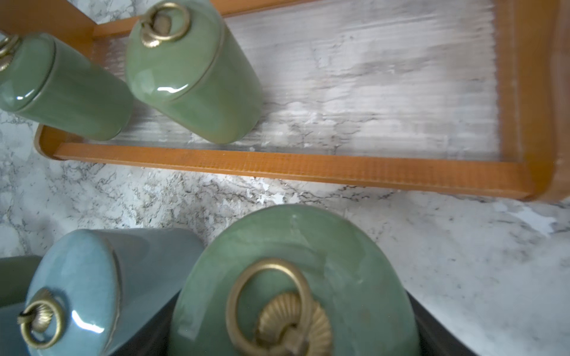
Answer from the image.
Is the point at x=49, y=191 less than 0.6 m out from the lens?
yes
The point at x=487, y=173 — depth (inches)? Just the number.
4.9
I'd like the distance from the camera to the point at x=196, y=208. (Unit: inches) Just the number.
8.1
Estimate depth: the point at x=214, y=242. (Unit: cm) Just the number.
7.3
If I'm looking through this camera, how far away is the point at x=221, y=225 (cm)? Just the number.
19.4
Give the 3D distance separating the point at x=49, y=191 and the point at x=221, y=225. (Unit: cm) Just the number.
28.6
